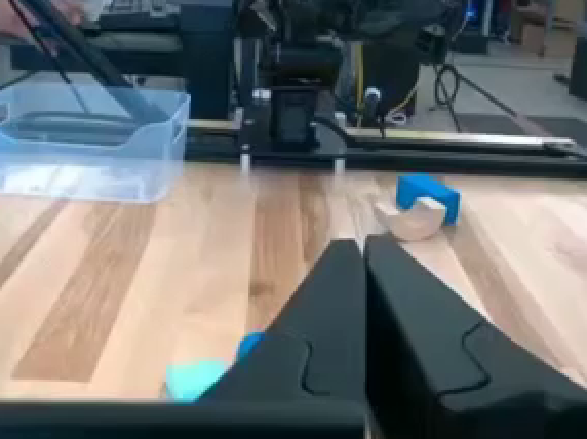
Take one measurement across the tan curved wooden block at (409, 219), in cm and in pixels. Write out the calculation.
Real size ≈ 5.7 cm
Edges: (382, 224), (443, 215)
Size in pixels = √((443 - 382)² + (224 - 215)²) = 62 px
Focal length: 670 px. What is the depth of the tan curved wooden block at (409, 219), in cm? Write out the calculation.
Depth = focal length × real size / size in pixels = 670 × 5.7 / 62 = 61.6 cm
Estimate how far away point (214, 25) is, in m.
1.237
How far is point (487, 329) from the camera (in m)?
0.073
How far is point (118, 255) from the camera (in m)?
0.529
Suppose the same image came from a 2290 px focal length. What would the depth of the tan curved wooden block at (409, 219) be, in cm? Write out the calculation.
Depth = focal length × real size / size in pixels = 2290 × 5.7 / 62 = 210.5 cm
